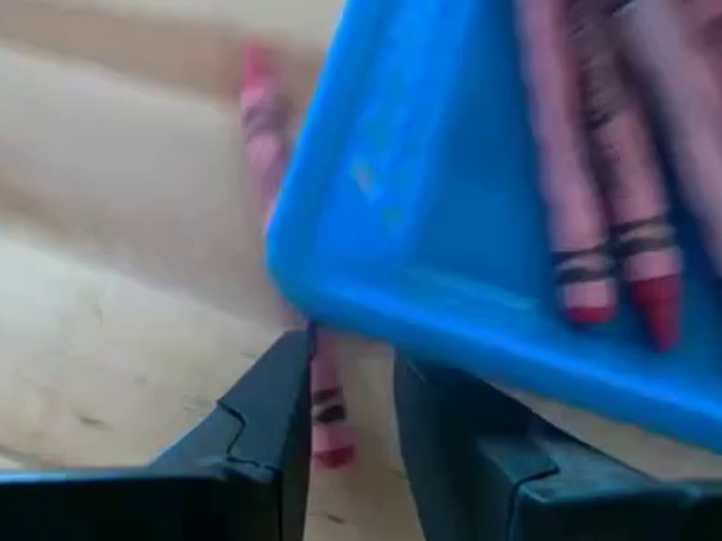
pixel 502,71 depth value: 12.4 centimetres
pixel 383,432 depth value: 12.3 centimetres
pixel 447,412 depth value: 7.9 centimetres
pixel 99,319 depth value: 12.8 centimetres
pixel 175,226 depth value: 12.9 centimetres
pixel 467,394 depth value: 8.3 centimetres
